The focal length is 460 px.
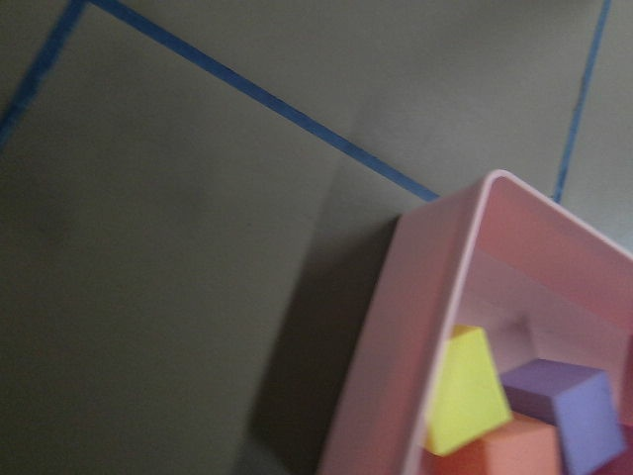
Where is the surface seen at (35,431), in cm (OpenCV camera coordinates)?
(-15.8, 10.8, 25.7)

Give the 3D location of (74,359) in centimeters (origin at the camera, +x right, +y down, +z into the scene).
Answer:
(-14.1, 7.0, 26.7)

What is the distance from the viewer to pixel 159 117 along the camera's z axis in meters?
0.296

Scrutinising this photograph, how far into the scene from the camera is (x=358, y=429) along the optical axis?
286 mm

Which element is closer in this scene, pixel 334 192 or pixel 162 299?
pixel 162 299

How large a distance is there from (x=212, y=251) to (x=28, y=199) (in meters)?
0.109

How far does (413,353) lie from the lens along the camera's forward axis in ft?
0.867

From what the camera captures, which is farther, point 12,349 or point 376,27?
point 376,27

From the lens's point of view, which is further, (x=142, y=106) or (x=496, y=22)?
(x=496, y=22)

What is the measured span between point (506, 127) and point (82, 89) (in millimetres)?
339

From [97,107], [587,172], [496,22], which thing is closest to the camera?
[97,107]

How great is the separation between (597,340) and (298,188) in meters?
0.322

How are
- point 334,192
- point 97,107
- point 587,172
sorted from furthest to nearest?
point 587,172, point 334,192, point 97,107

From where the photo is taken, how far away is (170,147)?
0.297m

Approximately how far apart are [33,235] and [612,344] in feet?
1.602

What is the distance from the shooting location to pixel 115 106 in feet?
0.940

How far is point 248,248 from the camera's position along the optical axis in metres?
0.310

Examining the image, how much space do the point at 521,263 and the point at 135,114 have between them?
1.028 ft

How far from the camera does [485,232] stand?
1.136ft

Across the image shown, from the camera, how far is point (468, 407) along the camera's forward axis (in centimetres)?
29.6

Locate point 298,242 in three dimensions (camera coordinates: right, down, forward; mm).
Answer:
(-13, 2, 324)

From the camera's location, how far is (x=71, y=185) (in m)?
0.274

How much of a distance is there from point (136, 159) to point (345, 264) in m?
0.158
